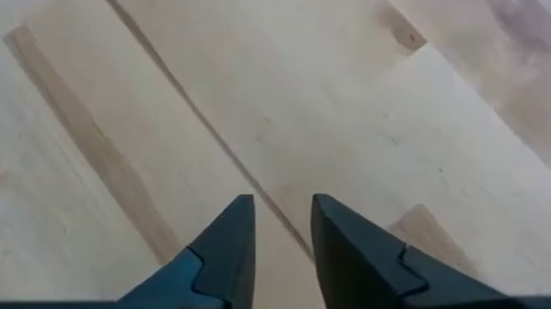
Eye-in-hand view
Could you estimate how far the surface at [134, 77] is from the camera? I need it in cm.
15.9cm
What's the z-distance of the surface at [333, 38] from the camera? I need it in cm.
16.1cm
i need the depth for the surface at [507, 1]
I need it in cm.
16.3cm
